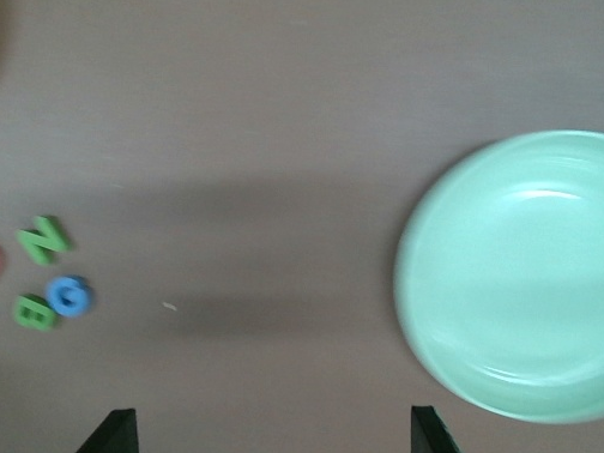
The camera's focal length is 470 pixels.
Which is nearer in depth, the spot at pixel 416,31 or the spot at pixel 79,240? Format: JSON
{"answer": "spot at pixel 416,31"}
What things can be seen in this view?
A mint green plate, two green letters, a round blue letter-like piece, part of a reddish object at the left edge, and two dark gripper fingers are seen over a grayish-brown surface.
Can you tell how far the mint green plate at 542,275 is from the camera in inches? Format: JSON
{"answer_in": 12.6}
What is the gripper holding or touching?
The gripper isn't holding anything; its jaws are open and empty.
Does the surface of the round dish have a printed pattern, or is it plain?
Plain and glossy
